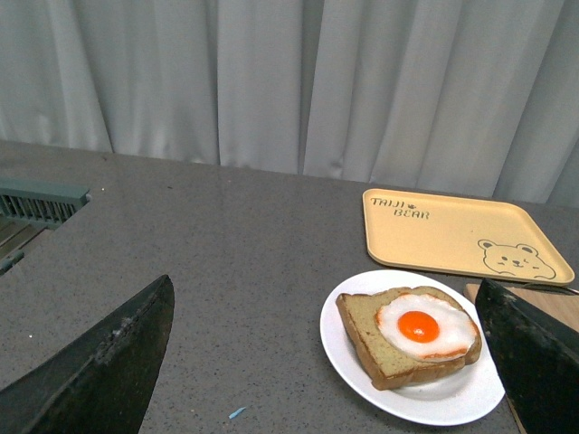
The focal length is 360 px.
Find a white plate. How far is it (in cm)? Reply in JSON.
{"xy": [459, 398], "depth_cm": 34.5}
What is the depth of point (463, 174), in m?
0.731
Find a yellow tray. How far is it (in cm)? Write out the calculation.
Location: (457, 235)
Edges: (366, 224), (553, 247)
Apparent size = √((553 − 366)² + (247 − 224)²) = 188 px
True size ≈ 31.2 cm
Distance = focal length × true size / apparent size = 360 × 31.2 / 188 = 59.7 cm
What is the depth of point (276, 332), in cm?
42.3
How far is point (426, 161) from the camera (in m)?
0.727
